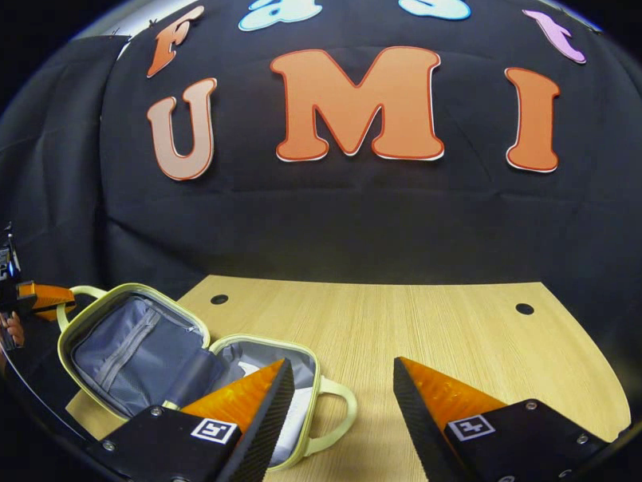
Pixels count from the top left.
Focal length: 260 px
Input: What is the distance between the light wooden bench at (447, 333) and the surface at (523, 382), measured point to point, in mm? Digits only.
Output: 211
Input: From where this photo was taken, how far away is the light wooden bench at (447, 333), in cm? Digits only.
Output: 47.4
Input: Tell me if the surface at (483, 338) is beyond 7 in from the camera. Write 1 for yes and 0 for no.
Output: 1
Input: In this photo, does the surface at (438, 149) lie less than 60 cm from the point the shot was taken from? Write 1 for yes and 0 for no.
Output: 1
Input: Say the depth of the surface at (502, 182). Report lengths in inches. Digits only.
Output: 18.2
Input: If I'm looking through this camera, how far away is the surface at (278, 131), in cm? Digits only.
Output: 51.4
